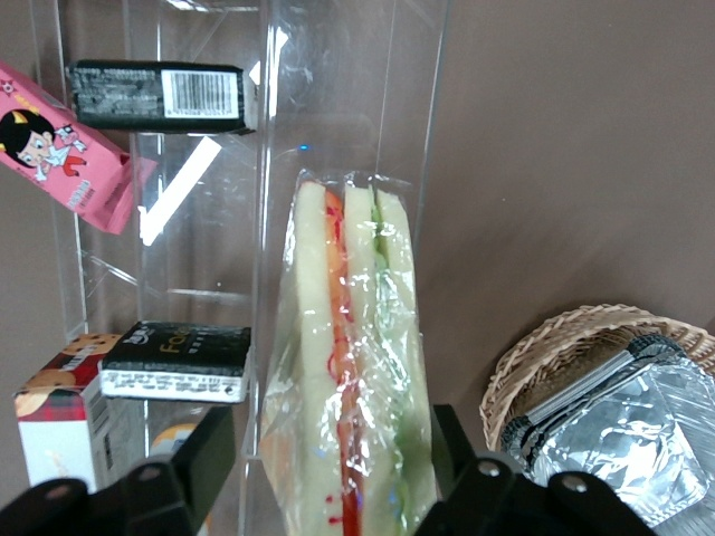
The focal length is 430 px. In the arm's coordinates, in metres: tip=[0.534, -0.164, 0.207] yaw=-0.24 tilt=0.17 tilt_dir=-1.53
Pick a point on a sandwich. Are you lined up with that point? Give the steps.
Sandwich: pixel (346, 440)
Spot straight below the gripper: (335, 416)
Error right in the image ≈ 0.004 m
Error up in the image ≈ 0.001 m
Image right, in the arm's axes = (cos(yaw), sin(yaw)) = (cos(-0.24), sin(-0.24)) = (0.971, -0.238)
Image up, in the arm's axes = (-sin(yaw), cos(yaw)) = (0.238, 0.971)
Move = error right · image right + error up · image up = 0.004 · (0.971, -0.238) + 0.001 · (0.238, 0.971) = (0.004, 0.000) m
New position = tip + move = (0.534, -0.164) + (0.004, 0.000) = (0.538, -0.164) m
Distance to move = √(0.004² + 0.000²) = 0.004 m
Lined up (within 0.02 m)? 0.004 < 0.02, so yes
